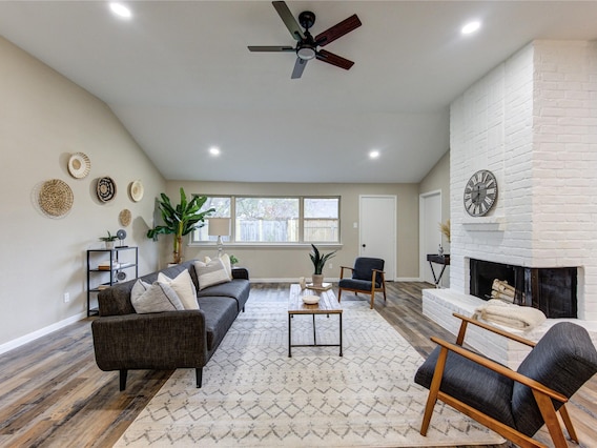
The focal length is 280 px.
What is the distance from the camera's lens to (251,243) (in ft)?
20.9

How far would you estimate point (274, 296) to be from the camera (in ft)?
16.5

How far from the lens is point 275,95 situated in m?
3.83

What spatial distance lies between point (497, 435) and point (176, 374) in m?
2.38

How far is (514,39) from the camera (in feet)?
8.65

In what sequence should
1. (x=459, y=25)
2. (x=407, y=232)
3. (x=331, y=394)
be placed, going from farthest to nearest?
(x=407, y=232)
(x=459, y=25)
(x=331, y=394)

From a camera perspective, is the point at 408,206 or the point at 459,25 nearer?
the point at 459,25

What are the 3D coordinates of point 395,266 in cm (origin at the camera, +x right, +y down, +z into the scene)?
(226, 98, 634)

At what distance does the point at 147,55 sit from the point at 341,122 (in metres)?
2.84

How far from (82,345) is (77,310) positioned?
39.6 inches

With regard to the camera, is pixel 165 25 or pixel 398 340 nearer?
pixel 165 25

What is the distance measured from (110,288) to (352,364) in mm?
2142

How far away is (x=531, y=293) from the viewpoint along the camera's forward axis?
269 cm

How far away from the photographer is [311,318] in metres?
3.81

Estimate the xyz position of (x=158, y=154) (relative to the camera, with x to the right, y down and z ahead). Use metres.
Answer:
(-2.71, -1.36, 5.40)

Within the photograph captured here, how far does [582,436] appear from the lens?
1654 millimetres

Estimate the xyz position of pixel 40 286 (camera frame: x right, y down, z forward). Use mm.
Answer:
(-2964, 719, 3225)

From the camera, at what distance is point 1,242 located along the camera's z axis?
9.28ft

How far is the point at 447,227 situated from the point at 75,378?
523cm

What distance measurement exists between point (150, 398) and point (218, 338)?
61 cm

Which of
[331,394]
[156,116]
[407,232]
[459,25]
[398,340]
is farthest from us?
[407,232]

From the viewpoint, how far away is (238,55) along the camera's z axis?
2.96 m
